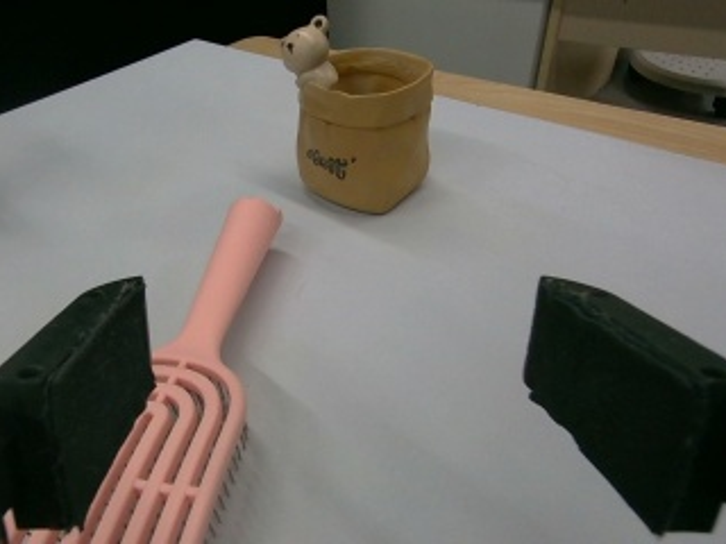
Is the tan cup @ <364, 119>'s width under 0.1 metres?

Yes

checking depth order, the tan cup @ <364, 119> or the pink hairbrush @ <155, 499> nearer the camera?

The pink hairbrush

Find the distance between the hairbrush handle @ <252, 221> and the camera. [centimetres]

26 centimetres

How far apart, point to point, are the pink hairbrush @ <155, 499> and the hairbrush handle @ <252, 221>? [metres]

0.15 metres

